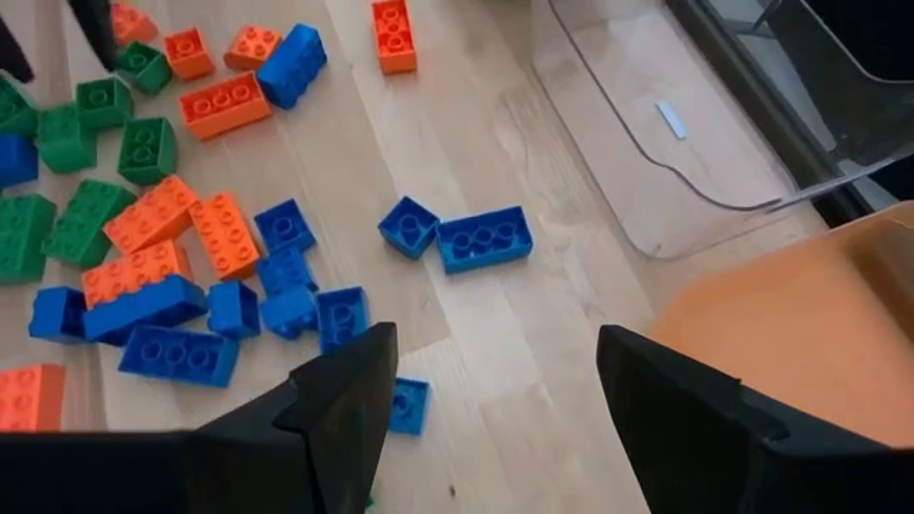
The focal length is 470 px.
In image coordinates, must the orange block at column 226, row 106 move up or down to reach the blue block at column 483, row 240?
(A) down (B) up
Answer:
A
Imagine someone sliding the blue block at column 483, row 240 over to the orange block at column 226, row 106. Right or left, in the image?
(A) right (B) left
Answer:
B
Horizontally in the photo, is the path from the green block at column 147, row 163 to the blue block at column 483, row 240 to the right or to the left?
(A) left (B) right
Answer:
B
